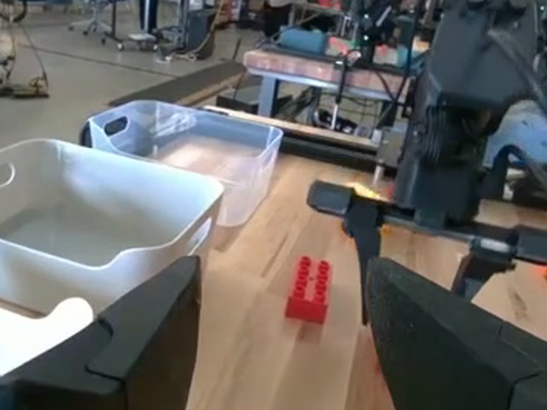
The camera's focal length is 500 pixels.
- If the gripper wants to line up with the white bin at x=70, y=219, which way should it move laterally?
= left
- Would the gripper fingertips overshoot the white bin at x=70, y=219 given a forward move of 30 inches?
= yes
